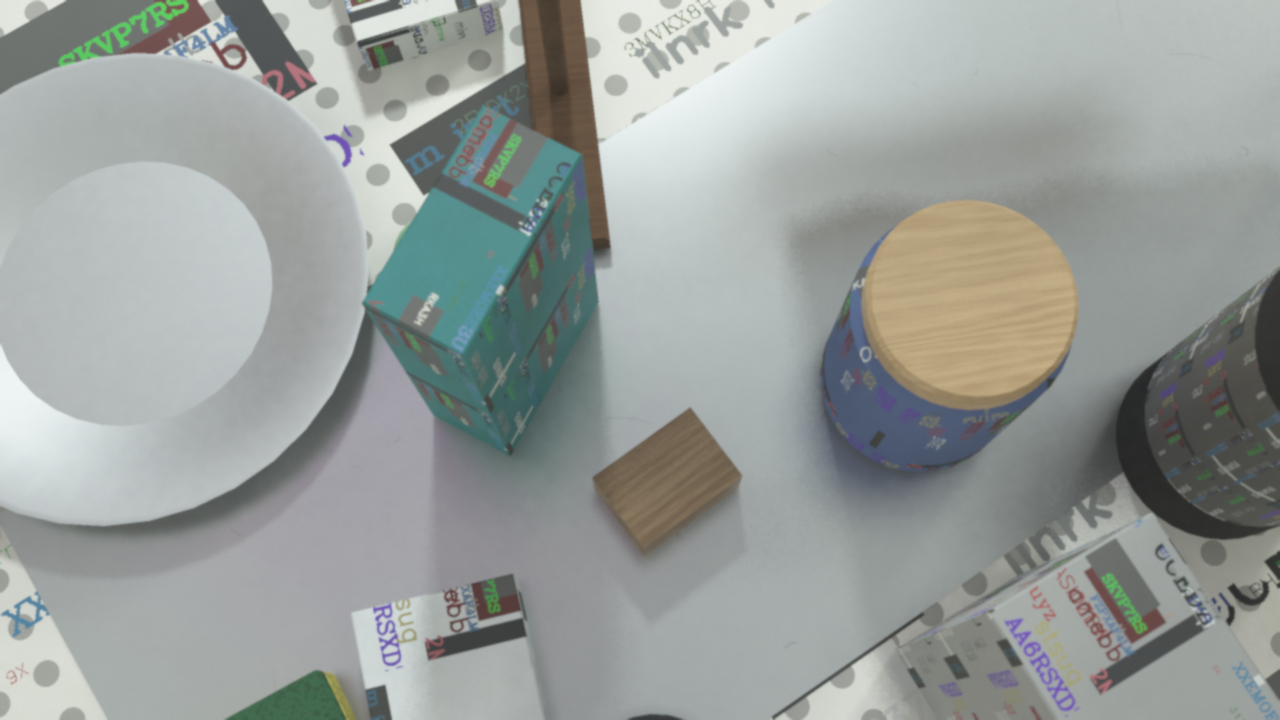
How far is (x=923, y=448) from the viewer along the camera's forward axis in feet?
1.96

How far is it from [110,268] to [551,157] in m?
0.27

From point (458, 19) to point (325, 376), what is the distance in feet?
0.59

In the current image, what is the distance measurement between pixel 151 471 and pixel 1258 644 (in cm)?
48.9

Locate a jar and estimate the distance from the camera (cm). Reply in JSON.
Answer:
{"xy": [948, 334], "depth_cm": 53.5}

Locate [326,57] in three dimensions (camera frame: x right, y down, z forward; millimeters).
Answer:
(-152, -147, 704)

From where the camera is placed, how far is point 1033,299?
1.767 feet

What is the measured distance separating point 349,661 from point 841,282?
0.28m

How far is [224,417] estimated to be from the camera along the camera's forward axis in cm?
64.8

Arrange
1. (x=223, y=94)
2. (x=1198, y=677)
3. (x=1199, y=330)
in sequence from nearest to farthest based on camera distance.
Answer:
(x=1198, y=677) < (x=1199, y=330) < (x=223, y=94)

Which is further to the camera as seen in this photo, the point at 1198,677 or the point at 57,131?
the point at 57,131

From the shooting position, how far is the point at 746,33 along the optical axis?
2.318 ft

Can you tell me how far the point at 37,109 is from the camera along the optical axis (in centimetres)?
67.9

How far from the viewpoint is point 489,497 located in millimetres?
647

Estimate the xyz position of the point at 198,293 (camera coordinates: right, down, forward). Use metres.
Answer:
(-0.204, -0.031, 0.669)

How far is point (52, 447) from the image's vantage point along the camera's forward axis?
0.64 m

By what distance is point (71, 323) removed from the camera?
665 millimetres

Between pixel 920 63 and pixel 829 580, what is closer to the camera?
pixel 829 580

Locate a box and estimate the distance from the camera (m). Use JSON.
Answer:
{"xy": [491, 280], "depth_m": 0.492}
